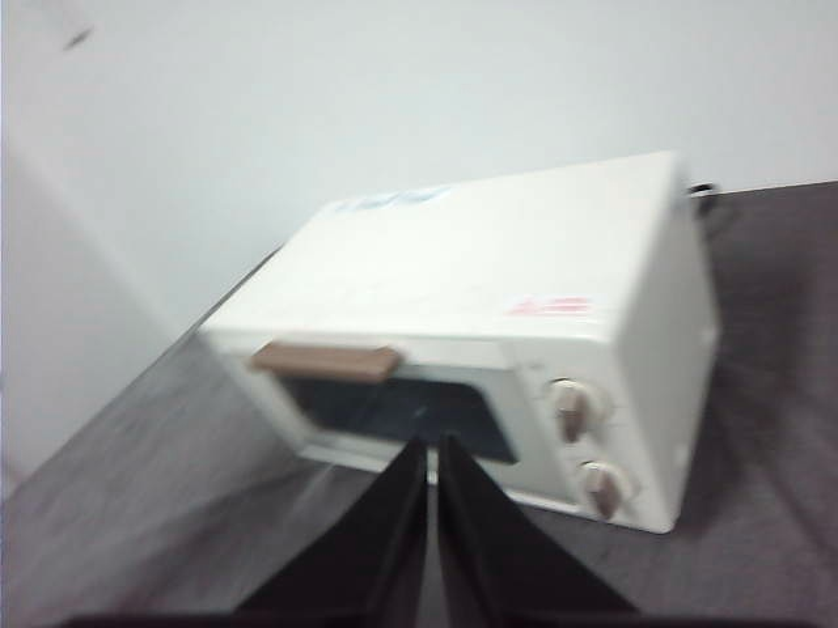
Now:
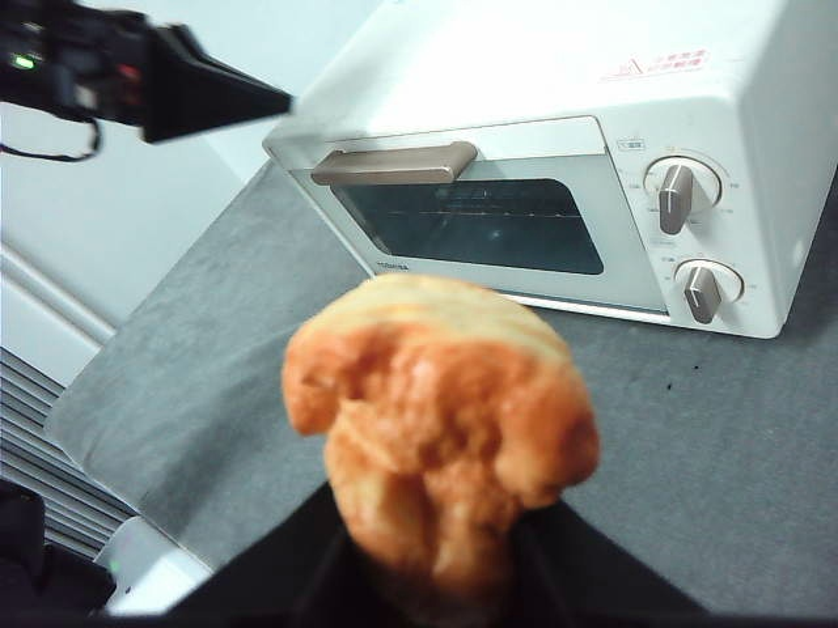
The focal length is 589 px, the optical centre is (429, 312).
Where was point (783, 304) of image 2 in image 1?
[672, 502]
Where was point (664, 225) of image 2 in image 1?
[565, 433]
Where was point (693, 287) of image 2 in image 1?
[594, 487]
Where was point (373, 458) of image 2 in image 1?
moved
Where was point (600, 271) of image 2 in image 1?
[515, 462]
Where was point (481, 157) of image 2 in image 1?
[406, 362]
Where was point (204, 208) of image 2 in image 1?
[127, 353]
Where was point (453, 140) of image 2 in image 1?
[381, 346]
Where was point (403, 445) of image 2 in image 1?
moved
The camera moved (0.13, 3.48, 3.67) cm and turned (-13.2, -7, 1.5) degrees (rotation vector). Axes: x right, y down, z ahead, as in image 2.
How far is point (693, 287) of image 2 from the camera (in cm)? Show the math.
In image 1: (594, 487)
Lens distortion: small
Without the rotation = (594, 487) rotated by (13.2, 7, -1.5) degrees = (669, 345)
Disparity in y = 345 - 287 = 58 px
Pixels from centre = 345 - 312 = 33 px
Depth = (focal length × move down - pixels from centre × move ahead) / disparity = (589 × 3.48 - 33 × 3.67) / 58 = (2049.72 - 121.11) / 58 = 1928.61 / 58 = 33.3 cm
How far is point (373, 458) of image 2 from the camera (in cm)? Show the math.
In image 1: it moved, so can't triangulate
Depth ≈ 8.2 cm
